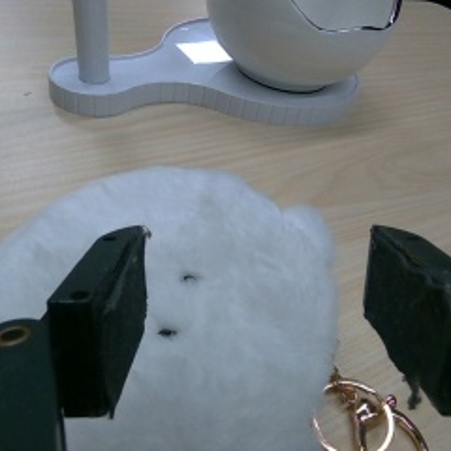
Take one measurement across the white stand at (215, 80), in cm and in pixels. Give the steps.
Real span ≈ 20.0 cm
Opposite edges: (78, 54), (349, 106)
Span in pixels = √((349 − 78)² + (106 − 54)²) = 276 px
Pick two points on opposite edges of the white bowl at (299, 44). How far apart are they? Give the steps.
Real span ≈ 10.8 cm
Opposite edges: (222, 46), (382, 46)
Span in pixels = 382 − 222 = 160 px
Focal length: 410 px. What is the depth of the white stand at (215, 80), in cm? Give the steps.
Depth = focal length × real span ÷ span in pixels = 410 × 20.0 ÷ 276 = 29.7 cm
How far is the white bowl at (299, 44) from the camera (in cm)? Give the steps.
Depth = focal length × real span ÷ span in pixels = 410 × 10.8 ÷ 160 = 27.7 cm
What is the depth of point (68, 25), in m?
0.361
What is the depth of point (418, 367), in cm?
7.8
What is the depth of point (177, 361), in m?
0.136
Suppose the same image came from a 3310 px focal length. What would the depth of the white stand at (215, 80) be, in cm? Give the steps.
Depth = focal length × real span ÷ span in pixels = 3310 × 20.0 ÷ 276 = 239.9 cm
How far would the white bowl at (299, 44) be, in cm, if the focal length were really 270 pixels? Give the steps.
Depth = focal length × real span ÷ span in pixels = 270 × 10.8 ÷ 160 = 18.2 cm
